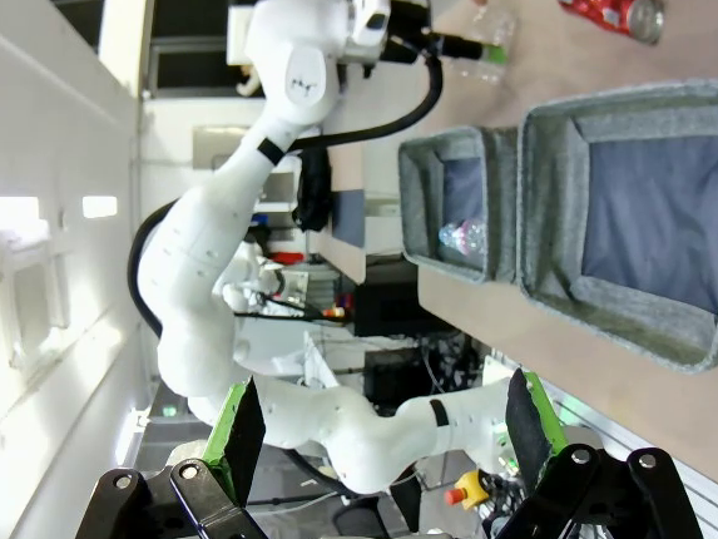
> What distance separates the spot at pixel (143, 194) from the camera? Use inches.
Around 201.1 in.
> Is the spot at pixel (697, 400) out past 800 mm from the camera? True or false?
False.
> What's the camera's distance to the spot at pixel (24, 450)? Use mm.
Around 1961 mm.
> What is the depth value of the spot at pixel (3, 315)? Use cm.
Around 195.5 cm.
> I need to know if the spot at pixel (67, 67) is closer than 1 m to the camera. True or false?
False.
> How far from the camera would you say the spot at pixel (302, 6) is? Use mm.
Around 522 mm.
